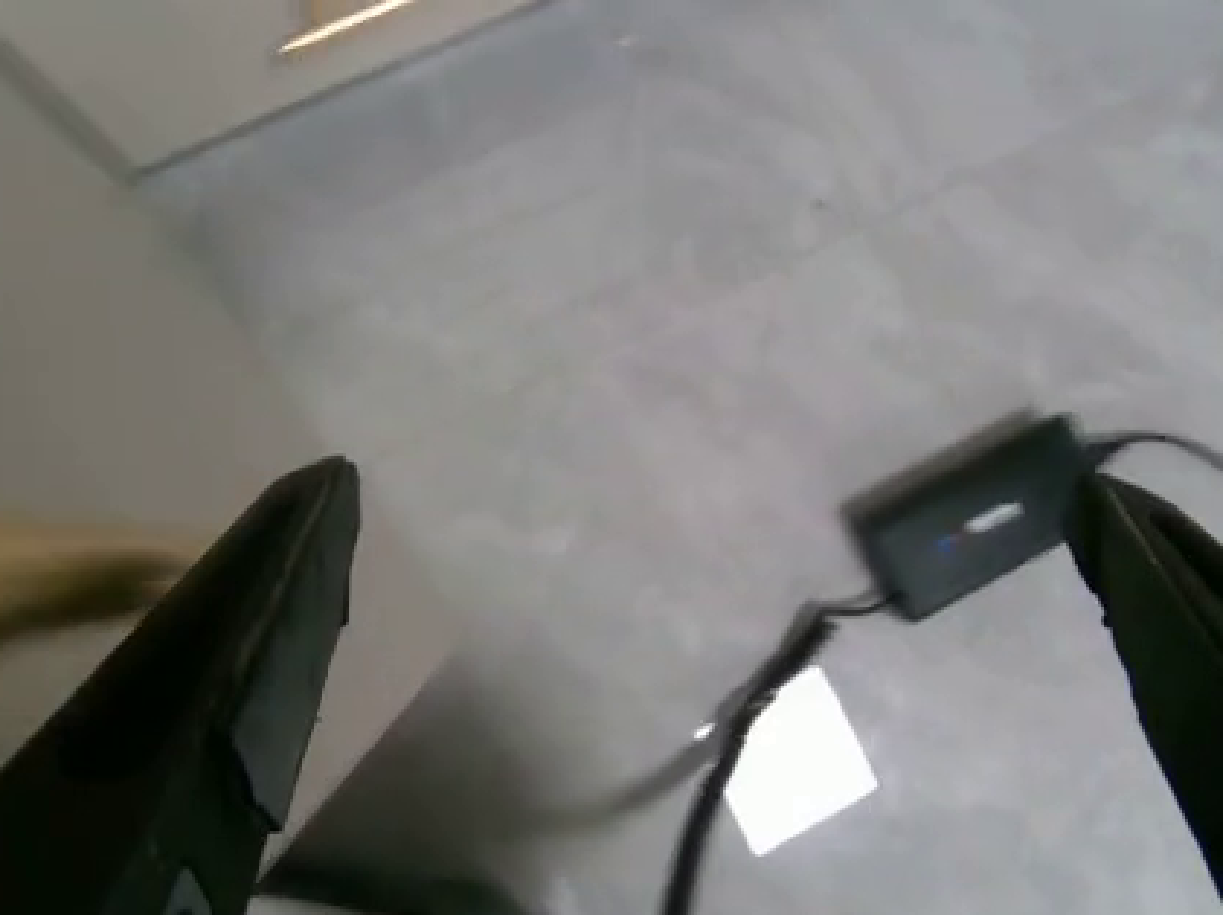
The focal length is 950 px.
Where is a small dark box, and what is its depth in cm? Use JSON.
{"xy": [960, 518], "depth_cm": 83.2}
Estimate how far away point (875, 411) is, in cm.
84.3
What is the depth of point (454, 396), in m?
0.785
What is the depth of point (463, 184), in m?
0.780
